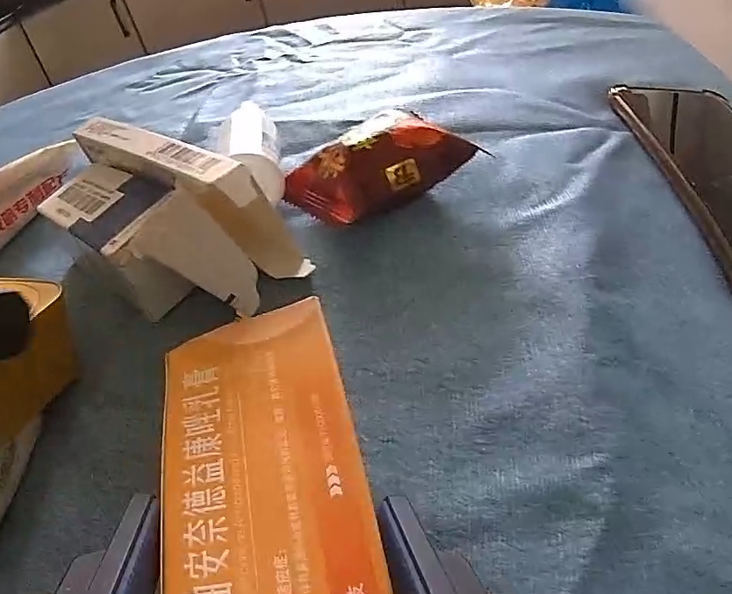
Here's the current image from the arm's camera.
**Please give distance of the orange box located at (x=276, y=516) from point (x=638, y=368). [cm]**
About 11.3 centimeters, straight-line.

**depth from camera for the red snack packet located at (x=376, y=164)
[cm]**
Around 19.6 centimeters.

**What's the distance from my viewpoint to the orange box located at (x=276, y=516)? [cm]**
The camera is 10.2 centimeters from the orange box located at (x=276, y=516).

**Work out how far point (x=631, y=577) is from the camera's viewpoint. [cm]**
10.5 centimeters or so.

